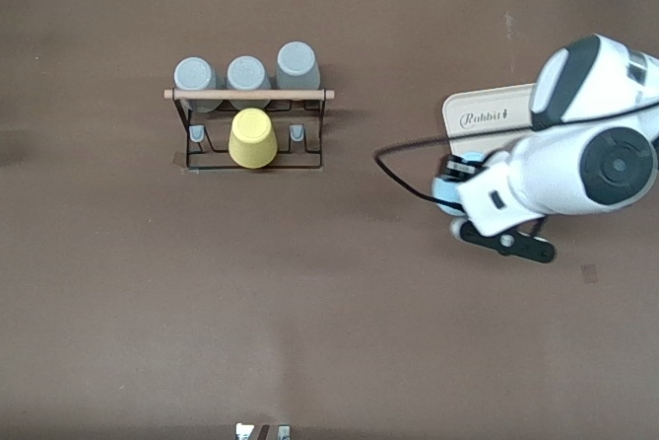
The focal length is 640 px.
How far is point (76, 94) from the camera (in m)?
1.151
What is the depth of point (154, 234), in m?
1.070
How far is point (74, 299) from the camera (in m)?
1.034
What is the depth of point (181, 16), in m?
1.205
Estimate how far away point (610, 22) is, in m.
1.194
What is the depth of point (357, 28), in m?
1.193
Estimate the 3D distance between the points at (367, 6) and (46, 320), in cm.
78.4
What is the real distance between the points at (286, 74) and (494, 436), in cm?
63.2
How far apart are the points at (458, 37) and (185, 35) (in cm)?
50.5
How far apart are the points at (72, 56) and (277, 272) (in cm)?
54.2
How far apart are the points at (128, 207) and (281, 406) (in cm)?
40.3
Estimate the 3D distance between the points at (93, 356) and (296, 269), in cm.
34.7
